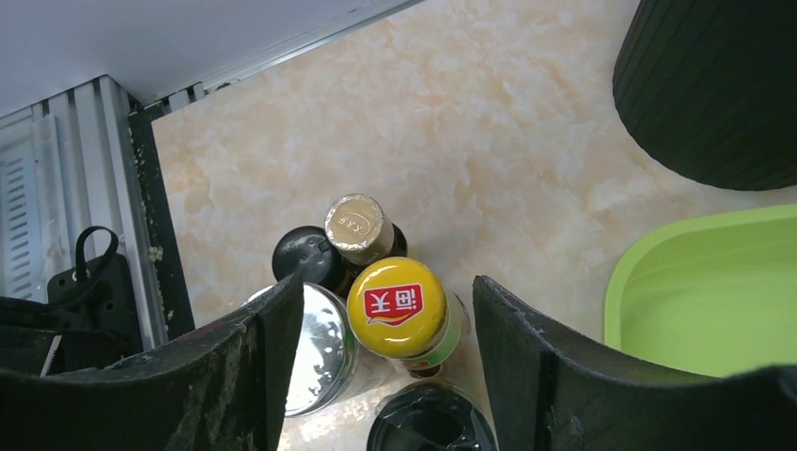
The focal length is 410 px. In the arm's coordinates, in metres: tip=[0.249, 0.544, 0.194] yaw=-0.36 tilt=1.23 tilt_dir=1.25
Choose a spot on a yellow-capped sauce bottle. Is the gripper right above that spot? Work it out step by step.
Yellow-capped sauce bottle: pixel (395, 305)
Spot straight below the gripper: (388, 284)
Error right in the image ≈ 0.005 m
Error up in the image ≈ -0.011 m
Image right, in the arm's axes = (cos(yaw), sin(yaw)) = (cos(-0.36), sin(-0.36)) = (0.936, -0.352)
Image up, in the arm's axes = (-sin(yaw), cos(yaw)) = (0.352, 0.936)
Move = error right · image right + error up · image up = 0.005 · (0.936, -0.352) + (-0.011) · (0.352, 0.936) = (0.001, -0.012) m
Goal = tip + move = (0.249, 0.544) + (0.001, -0.012) = (0.250, 0.532) m
Distance to move = √(0.001² + (-0.012)²) = 0.012 m
Lined up (within 0.02 m)? 0.012 < 0.02, so yes
